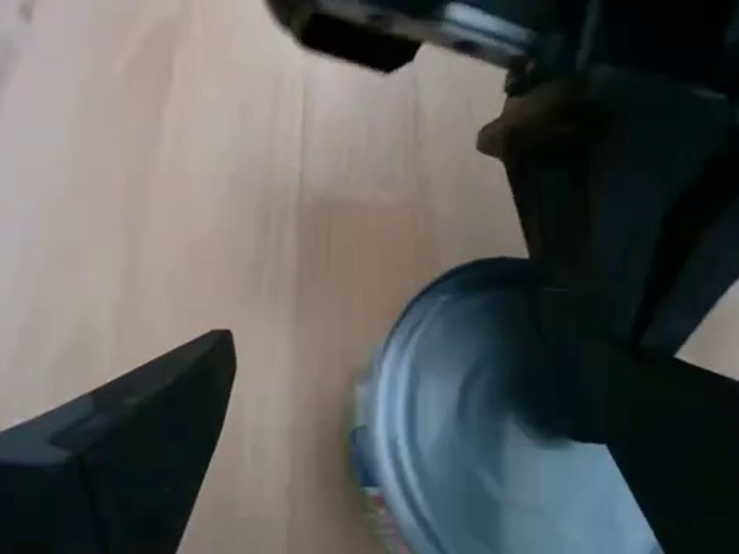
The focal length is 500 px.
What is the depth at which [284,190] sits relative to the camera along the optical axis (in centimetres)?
16.9

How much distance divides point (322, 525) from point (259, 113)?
13.6 cm

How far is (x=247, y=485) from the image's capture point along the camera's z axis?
12.9 centimetres

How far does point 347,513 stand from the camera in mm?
132

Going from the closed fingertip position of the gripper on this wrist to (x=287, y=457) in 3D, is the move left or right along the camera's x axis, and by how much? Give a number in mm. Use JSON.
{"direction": "left", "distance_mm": 30}

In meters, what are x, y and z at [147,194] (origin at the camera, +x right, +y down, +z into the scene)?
(-0.070, -0.026, 0.155)

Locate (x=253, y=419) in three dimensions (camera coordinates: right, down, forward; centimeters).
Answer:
(-3.2, 3.9, 13.6)

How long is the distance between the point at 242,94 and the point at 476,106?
95 millimetres

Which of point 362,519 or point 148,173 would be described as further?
point 148,173

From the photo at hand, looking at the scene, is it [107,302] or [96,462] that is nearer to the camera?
[96,462]

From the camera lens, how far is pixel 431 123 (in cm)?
19.9

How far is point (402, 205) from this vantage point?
0.585 feet

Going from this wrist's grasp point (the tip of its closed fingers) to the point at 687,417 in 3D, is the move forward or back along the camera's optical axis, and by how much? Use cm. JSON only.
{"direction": "back", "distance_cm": 3.1}

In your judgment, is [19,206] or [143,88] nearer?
[19,206]

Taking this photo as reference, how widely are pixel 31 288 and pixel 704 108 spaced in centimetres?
16.5

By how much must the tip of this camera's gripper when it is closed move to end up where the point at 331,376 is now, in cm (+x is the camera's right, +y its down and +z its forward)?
(-1.9, 1.0, 3.7)

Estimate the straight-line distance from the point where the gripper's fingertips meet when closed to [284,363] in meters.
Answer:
0.048

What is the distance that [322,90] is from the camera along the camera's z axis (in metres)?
0.191

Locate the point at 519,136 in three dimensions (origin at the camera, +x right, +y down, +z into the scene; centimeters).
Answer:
(3.8, -3.6, 12.7)

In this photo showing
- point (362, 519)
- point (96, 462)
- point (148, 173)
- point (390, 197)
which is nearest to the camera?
point (96, 462)

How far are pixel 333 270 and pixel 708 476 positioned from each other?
11.1cm

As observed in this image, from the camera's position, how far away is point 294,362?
145 mm

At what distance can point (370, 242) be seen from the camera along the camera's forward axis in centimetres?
16.8

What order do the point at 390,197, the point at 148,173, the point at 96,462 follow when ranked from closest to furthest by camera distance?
the point at 96,462 < the point at 148,173 < the point at 390,197

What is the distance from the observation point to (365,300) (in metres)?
0.159

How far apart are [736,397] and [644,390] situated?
1.4cm

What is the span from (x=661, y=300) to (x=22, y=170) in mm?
177
